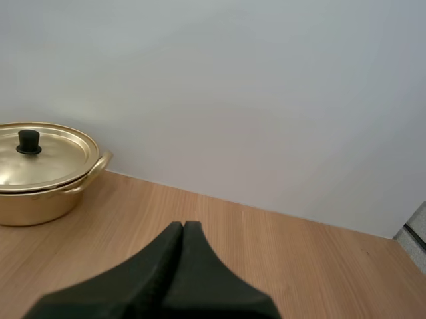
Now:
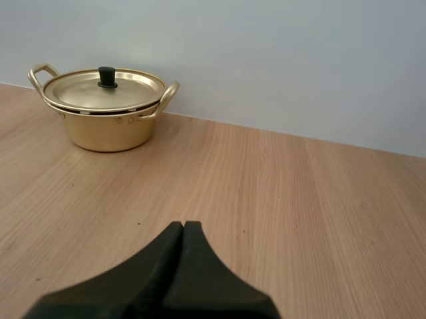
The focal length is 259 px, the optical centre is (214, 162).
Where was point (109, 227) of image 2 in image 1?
out of view
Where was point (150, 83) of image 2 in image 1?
[81, 143]
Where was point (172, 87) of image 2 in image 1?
[104, 160]
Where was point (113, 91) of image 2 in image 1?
[35, 158]
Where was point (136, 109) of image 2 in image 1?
[57, 187]
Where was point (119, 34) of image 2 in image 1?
[53, 87]
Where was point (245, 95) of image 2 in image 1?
[186, 161]
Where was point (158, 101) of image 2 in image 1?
[86, 174]
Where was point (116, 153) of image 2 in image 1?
[32, 227]
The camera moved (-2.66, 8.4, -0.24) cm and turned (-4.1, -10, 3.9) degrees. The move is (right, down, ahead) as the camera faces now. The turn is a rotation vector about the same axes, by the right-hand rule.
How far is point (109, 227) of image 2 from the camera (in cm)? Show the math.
Match in image 1: out of view, so can't triangulate
Estimated depth ≈ 26.6 cm
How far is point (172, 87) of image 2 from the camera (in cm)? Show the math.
Match in image 1: (104, 160)
Lens distortion: small
With the camera's turn undone = (104, 160) rotated by (4.1, 10, -3.9) degrees = (153, 148)
Shift in y = 148 − 87 = 61 px
Pixels from centre = 148 − 162 = -14 px
Depth = (focal length × move down − pixels from centre × move ahead) / shift = (259 × 8.4 − (-14) × (-0.24)) / 61 = (2175.6 − 3.36) / 61 = 2172.24 / 61 = 35.6 cm
